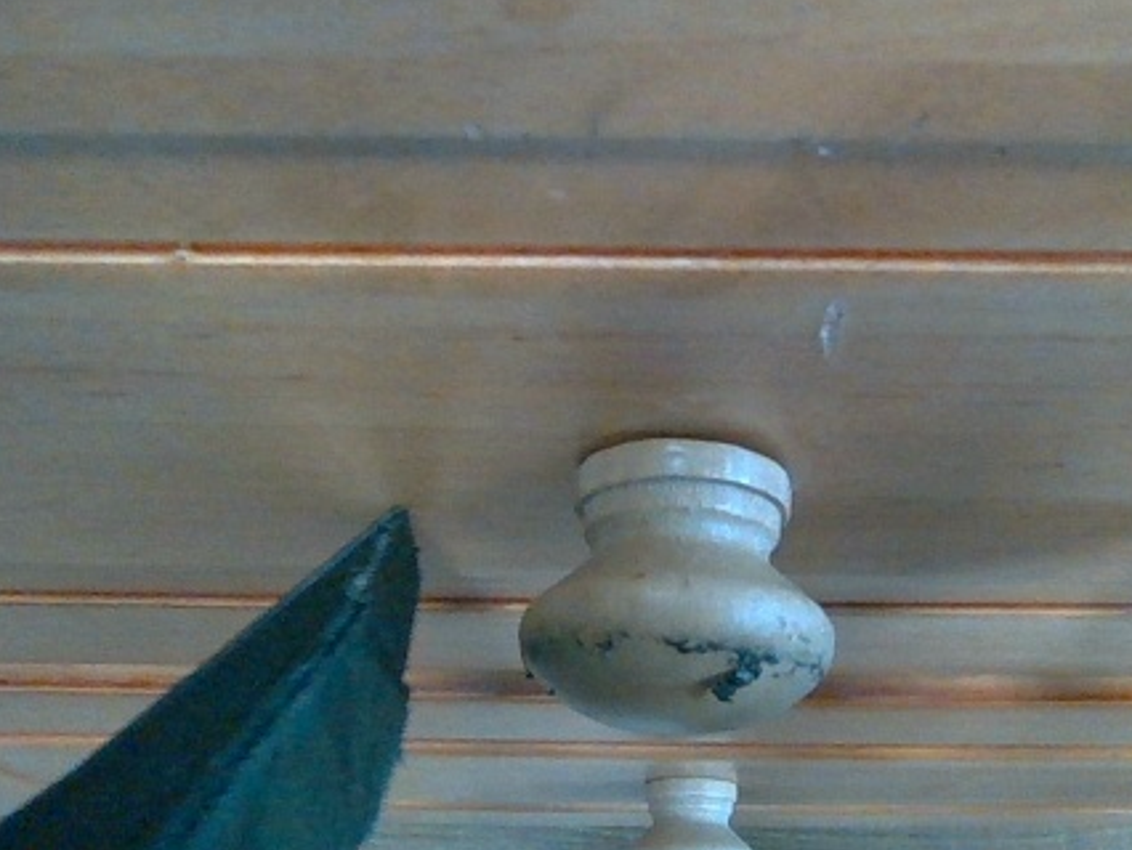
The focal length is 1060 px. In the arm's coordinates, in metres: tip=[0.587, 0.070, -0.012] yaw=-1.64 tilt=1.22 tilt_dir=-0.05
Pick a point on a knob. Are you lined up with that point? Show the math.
Knob: pixel (676, 620)
Spot straight below the gripper: (781, 531)
Offset right in the picture ~ -0.009 m
Offset up in the picture ~ -0.018 m
Picture right, in the arm's axes = (cos(yaw), sin(yaw)) = (cos(-1.64), sin(-1.64)) = (-0.069, -0.998)
Picture up, in the arm's axes = (-sin(yaw), cos(yaw)) = (0.998, -0.069)
Move = offset right * picture right + offset up * picture up = -0.009 * (-0.069, -0.998) + (-0.018) * (0.998, -0.069) = (-0.017, 0.010) m
Target = tip + move = (0.587, 0.070) + (-0.017, 0.010) = (0.570, 0.080) m
Distance to move = sqrt((-0.017)**2 + 0.010**2) = 0.01972 m
Lined up (within 0.02 m)? 0.01972 < 0.02, so yes
